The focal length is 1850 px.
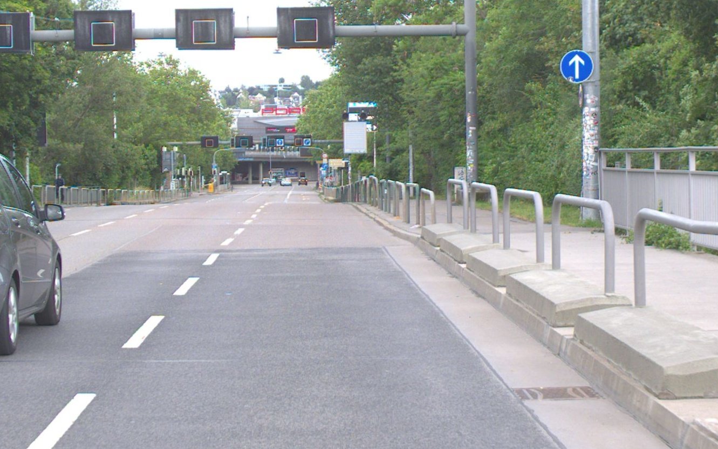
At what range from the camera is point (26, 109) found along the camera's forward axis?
77.1m

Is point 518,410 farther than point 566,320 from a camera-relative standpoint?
No

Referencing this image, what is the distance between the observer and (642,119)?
117 ft

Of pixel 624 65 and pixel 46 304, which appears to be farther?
pixel 624 65

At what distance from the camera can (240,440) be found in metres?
9.83

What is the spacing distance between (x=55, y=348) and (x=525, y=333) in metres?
3.88

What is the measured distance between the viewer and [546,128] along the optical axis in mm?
50234

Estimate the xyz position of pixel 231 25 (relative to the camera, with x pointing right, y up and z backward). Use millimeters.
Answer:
(-3969, 6174, -57435)

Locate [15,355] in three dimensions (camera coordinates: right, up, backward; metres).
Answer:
(-2.47, -0.94, -13.26)

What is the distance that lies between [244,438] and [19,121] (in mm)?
70116

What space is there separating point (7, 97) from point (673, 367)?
7046 cm

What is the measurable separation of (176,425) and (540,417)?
2.09m

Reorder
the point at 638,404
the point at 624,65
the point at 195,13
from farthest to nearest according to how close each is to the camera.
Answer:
the point at 195,13 → the point at 624,65 → the point at 638,404

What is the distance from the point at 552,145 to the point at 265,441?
39061 millimetres

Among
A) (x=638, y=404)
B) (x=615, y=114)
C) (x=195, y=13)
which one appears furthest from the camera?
(x=195, y=13)

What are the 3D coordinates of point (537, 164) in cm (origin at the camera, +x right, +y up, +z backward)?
(528, 174, -5471)

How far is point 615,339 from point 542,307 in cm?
346

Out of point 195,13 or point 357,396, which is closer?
point 357,396

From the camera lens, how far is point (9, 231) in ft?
43.5

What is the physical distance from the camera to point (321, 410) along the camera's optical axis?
35.8 ft

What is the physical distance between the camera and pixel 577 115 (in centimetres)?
4273

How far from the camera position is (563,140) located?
154 feet

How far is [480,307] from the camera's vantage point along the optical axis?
18044 millimetres
